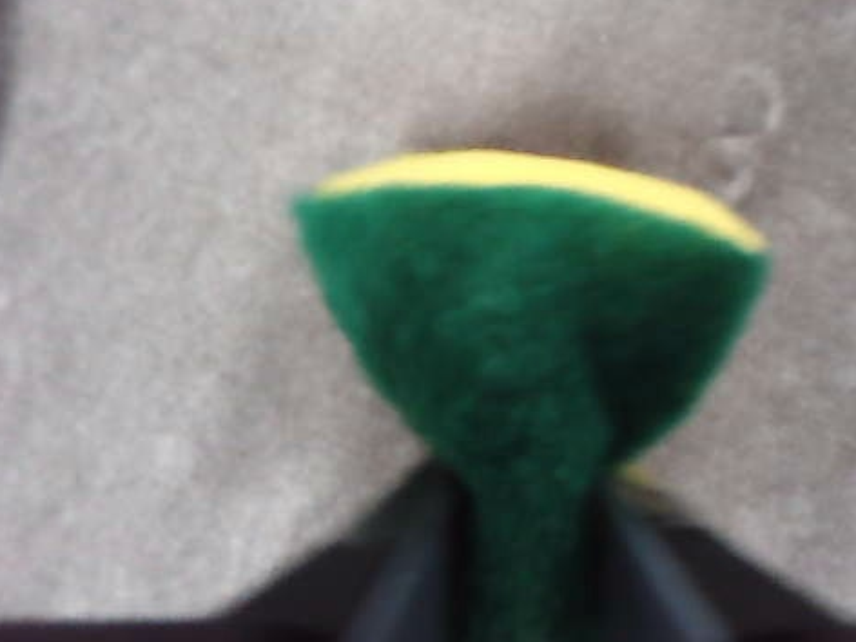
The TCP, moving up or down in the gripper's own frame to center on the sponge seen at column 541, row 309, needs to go 2.8 centimetres up.
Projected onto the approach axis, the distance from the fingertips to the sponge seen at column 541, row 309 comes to 0.9 centimetres.
